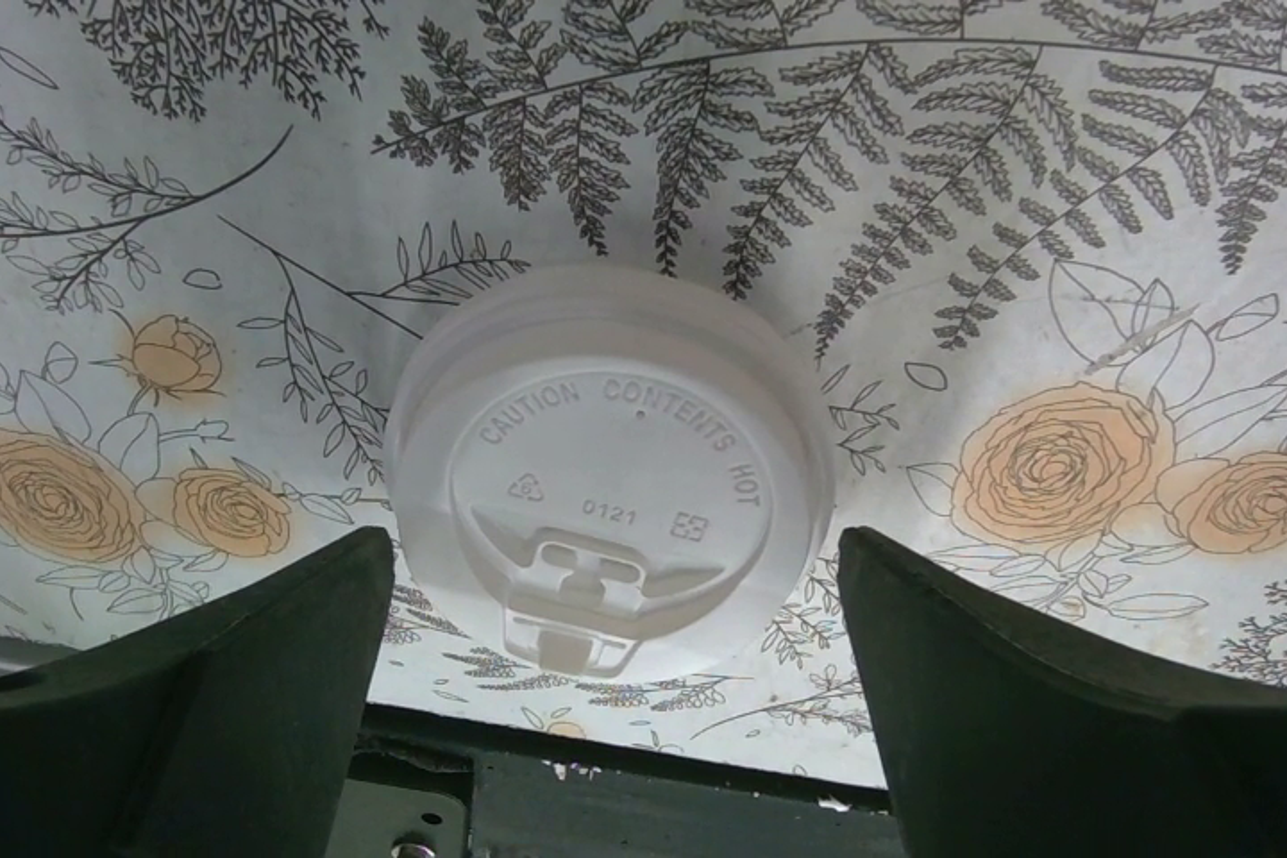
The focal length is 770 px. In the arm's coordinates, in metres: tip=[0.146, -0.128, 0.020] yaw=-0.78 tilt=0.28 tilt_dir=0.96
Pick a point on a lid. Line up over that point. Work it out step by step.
Lid: pixel (606, 451)
Where the gripper would land: (618, 533)
Error right in the image ≈ -0.001 m
Error up in the image ≈ 0.023 m
Image right, in the arm's axes = (cos(yaw), sin(yaw)) = (cos(-0.78), sin(-0.78)) = (0.711, -0.703)
Image up, in the arm's axes = (-sin(yaw), cos(yaw)) = (0.703, 0.711)
Move = error right × image right + error up × image up = -0.001 × (0.711, -0.703) + 0.023 × (0.703, 0.711) = (0.015, 0.017) m
New position = tip + move = (0.146, -0.128) + (0.015, 0.017) = (0.161, -0.111) m
Length of the move = √(0.015² + 0.017²) = 0.023 m
Lined up before moving (within 0.02 m)? 0.023 ≥ 0.02, so no
